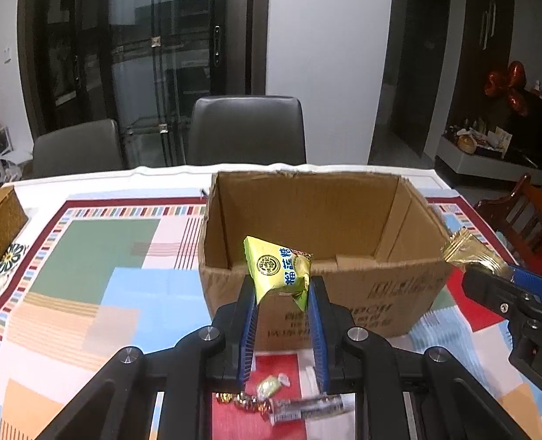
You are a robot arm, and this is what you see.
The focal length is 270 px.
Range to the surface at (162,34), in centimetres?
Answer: 106.6cm
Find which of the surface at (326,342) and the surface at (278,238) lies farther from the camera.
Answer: the surface at (278,238)
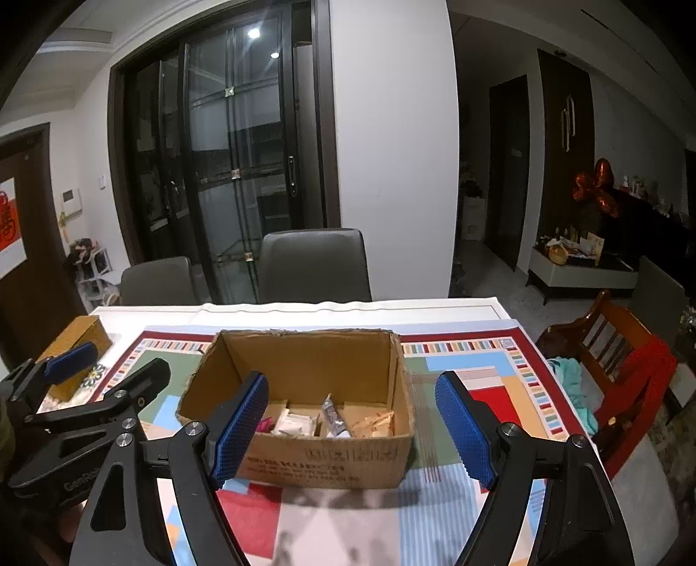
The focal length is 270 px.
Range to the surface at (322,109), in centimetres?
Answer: 102.0cm
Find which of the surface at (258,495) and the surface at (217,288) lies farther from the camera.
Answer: the surface at (217,288)
